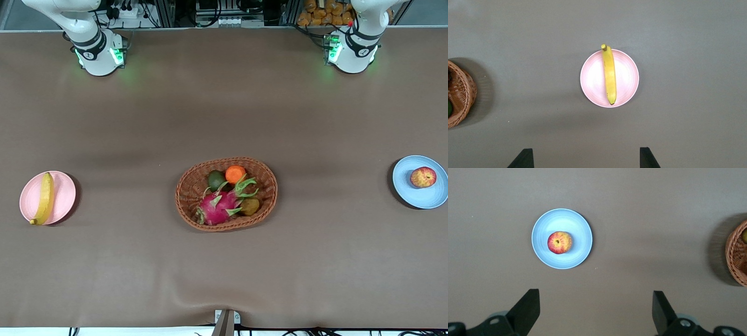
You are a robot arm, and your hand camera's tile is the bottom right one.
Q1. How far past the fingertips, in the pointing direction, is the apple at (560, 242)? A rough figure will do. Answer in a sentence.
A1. The gripper's remaining advance to be level with the apple at (560, 242) is 428 millimetres.

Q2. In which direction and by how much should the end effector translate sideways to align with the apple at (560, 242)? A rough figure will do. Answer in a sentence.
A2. The side-to-side move that centers the gripper on the apple at (560, 242) is 138 millimetres left.

